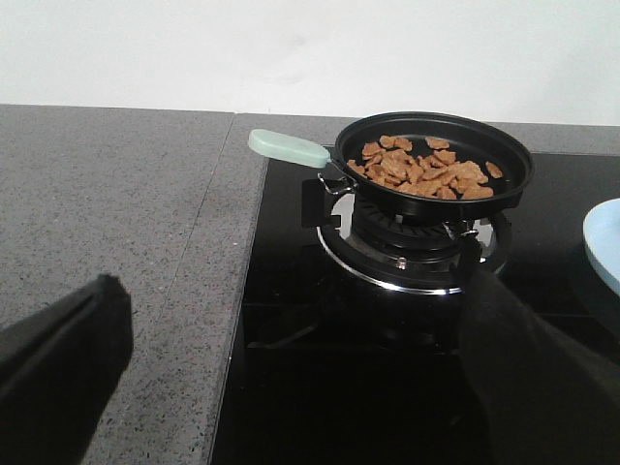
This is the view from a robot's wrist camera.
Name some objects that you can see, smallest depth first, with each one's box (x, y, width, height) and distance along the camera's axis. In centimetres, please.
1. black gas stove: [212, 153, 408, 312], 34.0 cm
2. brown food piece: [414, 179, 28, 18], 38.4 cm
3. brown food piece: [437, 186, 20, 14], 38.4 cm
4. brown food piece: [461, 186, 33, 14], 38.4 cm
5. brown food piece: [439, 170, 17, 16], 39.2 cm
6. brown food piece: [449, 178, 31, 16], 39.2 cm
7. brown food piece: [421, 167, 27, 13], 39.7 cm
8. brown food piece: [407, 164, 17, 20], 40.5 cm
9. brown food piece: [380, 154, 30, 27], 40.6 cm
10. brown food piece: [448, 161, 40, 23], 40.6 cm
11. brown food piece: [485, 161, 19, 18], 41.7 cm
12. brown food piece: [433, 150, 23, 15], 42.1 cm
13. brown food piece: [361, 142, 24, 18], 44.2 cm
14. black frying pan: [249, 112, 285, 112], 44.7 cm
15. brown food piece: [379, 136, 17, 13], 45.9 cm
16. brown food piece: [425, 137, 25, 12], 46.0 cm
17. brown food piece: [394, 137, 19, 14], 46.0 cm

